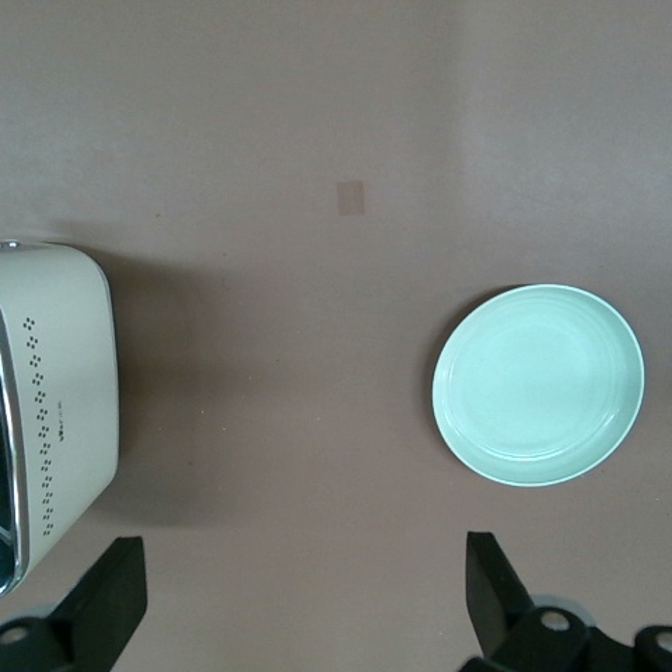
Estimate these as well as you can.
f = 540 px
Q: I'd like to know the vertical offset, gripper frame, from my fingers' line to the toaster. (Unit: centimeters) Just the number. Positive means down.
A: -1.4
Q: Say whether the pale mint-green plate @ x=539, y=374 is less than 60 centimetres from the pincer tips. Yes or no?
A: Yes
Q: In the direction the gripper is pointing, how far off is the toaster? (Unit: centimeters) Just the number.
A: 18.4
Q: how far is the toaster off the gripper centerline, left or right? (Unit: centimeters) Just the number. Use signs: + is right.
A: -20.8
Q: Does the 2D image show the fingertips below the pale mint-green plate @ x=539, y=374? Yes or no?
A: Yes
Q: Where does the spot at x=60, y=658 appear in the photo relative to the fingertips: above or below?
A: Below
